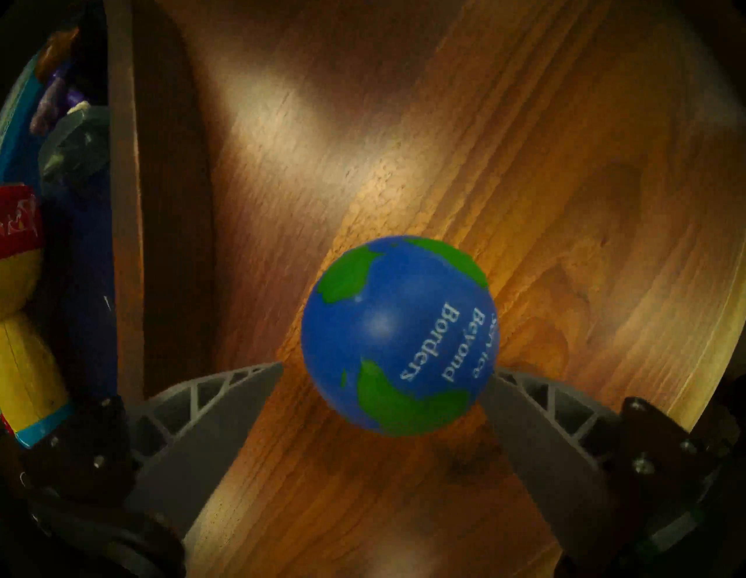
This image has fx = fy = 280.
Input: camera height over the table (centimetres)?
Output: 12.6 cm
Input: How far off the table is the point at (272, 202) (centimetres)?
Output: 0.0 cm
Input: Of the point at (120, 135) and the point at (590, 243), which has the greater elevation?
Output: The point at (120, 135)
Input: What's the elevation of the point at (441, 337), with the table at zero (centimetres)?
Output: 6.2 cm
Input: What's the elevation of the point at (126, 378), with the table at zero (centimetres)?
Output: 4.6 cm
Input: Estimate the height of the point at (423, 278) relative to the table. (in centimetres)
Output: 5.6 cm
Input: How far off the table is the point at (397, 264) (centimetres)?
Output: 5.3 cm
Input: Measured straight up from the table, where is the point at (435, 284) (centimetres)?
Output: 5.7 cm
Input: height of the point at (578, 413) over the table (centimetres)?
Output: 6.1 cm
